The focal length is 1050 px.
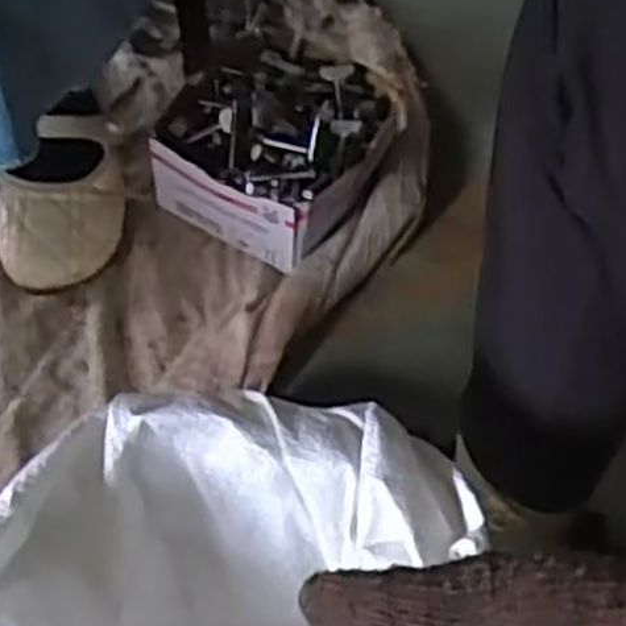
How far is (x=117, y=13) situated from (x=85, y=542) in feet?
0.800

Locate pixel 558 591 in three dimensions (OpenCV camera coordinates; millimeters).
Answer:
(68, 77, 294)

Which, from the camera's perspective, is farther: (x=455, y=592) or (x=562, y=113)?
(x=562, y=113)

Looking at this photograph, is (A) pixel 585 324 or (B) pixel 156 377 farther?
(B) pixel 156 377

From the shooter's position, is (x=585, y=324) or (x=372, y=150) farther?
(x=372, y=150)

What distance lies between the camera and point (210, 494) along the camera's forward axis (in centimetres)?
47.7

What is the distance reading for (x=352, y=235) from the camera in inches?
30.36

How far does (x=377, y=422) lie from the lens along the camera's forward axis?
0.464 metres

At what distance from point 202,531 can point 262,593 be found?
0.041 meters

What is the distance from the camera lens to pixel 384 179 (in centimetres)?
79.4

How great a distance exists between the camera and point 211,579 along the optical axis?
0.502 metres

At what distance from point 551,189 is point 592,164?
0.023 metres

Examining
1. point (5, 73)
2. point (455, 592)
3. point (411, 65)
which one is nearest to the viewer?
point (455, 592)

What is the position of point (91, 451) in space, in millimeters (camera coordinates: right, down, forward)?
(-94, 59, 454)

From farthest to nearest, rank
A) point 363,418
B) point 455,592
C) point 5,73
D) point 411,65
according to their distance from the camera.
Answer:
point 411,65
point 363,418
point 5,73
point 455,592

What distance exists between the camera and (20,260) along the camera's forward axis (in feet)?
2.492

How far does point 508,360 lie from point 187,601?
0.632 ft

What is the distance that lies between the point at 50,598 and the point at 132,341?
288 millimetres

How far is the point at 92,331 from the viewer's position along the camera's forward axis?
0.739 metres

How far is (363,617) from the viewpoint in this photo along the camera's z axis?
30.3cm

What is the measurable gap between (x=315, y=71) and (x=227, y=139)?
0.087 meters

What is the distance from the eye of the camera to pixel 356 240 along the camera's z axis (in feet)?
2.527

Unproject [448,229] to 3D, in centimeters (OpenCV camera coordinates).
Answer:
(10.4, -6.4, 79.9)
